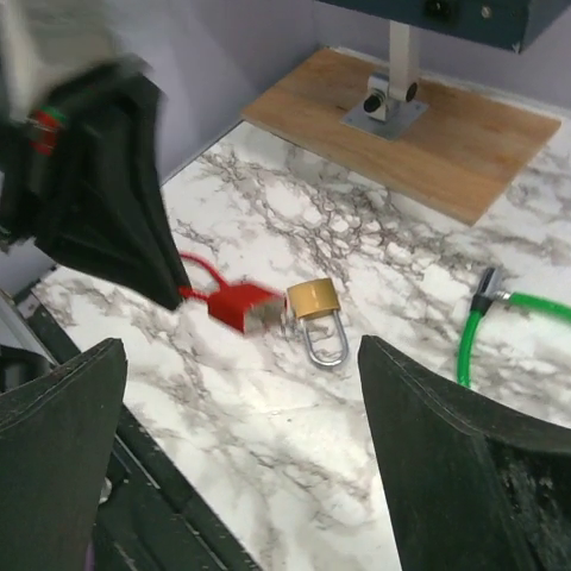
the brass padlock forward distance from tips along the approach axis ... 26.9 cm.
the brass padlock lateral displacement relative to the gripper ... Right: 7.2 cm.
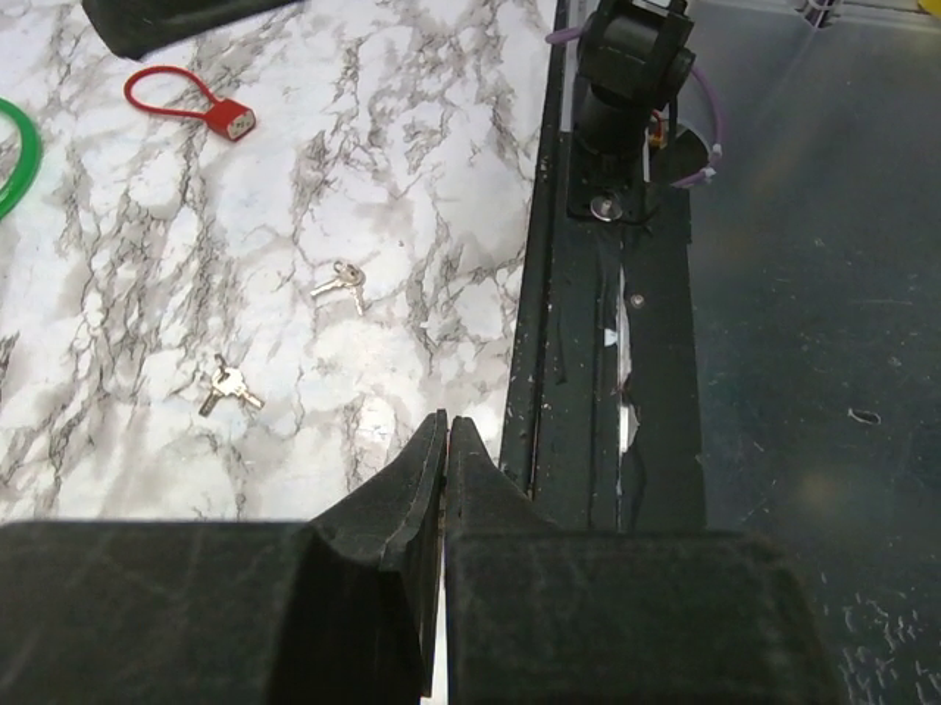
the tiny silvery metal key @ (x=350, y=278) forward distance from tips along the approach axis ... 27.6 cm.
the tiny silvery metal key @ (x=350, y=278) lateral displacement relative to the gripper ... Left: 9.6 cm.
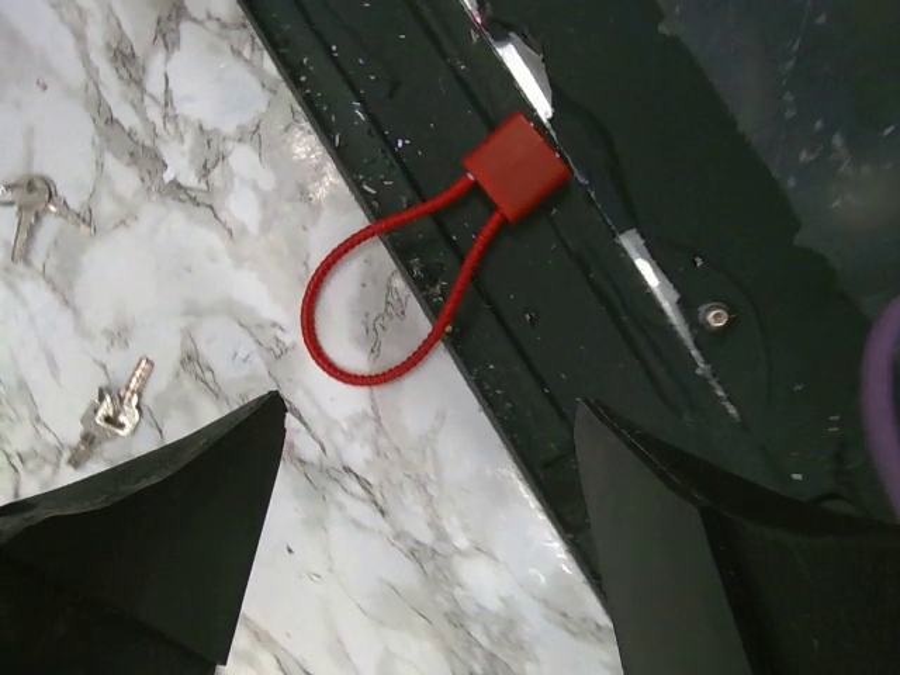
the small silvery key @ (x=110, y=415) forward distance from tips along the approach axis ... 6.9 cm.
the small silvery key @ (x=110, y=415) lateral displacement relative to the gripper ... Left: 16.9 cm.
